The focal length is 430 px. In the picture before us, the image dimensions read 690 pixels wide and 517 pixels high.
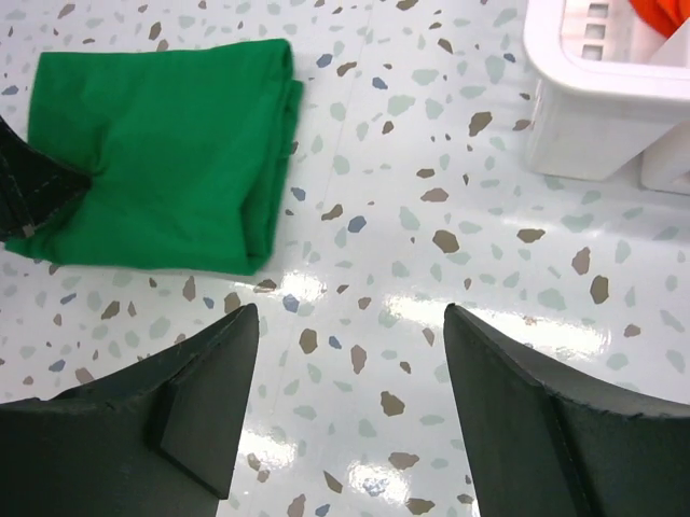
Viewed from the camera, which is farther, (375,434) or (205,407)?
(375,434)

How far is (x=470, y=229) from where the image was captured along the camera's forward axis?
0.322 metres

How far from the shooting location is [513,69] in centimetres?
34.3

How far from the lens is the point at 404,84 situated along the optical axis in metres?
0.357

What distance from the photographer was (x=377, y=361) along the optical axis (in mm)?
313

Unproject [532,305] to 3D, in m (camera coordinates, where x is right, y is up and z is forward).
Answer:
(0.128, -0.029, 0.303)

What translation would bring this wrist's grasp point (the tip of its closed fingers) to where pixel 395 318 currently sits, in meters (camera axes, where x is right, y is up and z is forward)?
(0.032, -0.022, 0.168)

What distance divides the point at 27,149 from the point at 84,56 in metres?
0.133

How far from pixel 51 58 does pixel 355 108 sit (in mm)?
278

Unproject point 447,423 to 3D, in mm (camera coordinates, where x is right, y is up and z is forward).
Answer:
(66, -111, 296)

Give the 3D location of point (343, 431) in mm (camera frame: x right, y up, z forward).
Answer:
(-7, -121, 307)

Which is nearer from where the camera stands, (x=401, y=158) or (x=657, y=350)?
(x=657, y=350)

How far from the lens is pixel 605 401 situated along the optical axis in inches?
2.63

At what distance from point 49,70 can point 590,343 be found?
19.60 inches

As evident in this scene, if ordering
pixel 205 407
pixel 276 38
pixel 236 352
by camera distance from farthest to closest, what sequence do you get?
pixel 276 38
pixel 236 352
pixel 205 407

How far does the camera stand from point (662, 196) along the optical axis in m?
0.303

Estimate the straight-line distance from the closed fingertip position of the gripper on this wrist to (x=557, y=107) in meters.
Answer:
0.165

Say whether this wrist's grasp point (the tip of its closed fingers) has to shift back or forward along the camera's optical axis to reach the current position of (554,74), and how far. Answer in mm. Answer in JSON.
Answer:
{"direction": "forward", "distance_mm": 33}

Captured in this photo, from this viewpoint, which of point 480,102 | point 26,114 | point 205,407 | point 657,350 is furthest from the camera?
point 26,114

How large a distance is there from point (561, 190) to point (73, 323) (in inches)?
16.29

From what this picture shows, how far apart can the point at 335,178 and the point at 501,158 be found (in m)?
0.132

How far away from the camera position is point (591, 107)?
21.1cm

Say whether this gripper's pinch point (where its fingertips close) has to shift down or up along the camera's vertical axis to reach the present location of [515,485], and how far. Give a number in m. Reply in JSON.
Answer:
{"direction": "down", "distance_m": 0.026}

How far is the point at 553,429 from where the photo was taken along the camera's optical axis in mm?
69

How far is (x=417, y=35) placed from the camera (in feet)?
1.196

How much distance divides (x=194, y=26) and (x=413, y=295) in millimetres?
337

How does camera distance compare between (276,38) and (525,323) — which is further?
(276,38)
